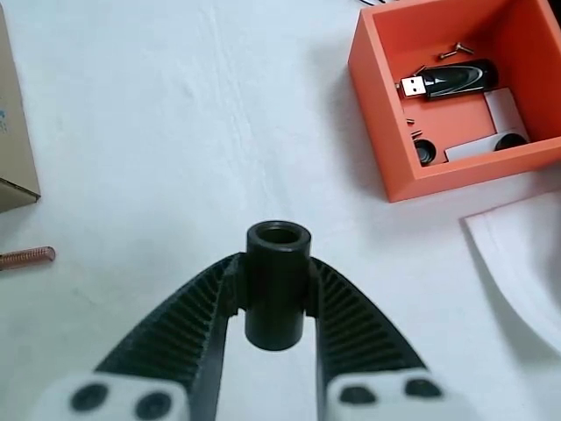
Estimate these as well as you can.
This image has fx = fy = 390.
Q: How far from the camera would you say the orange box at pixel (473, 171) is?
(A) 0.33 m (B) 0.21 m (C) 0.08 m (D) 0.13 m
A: B
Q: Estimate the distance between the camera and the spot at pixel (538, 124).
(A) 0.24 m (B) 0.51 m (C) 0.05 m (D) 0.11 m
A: A
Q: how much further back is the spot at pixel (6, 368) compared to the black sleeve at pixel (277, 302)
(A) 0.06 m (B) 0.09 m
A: B
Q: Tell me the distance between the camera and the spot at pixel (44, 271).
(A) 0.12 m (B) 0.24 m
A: B
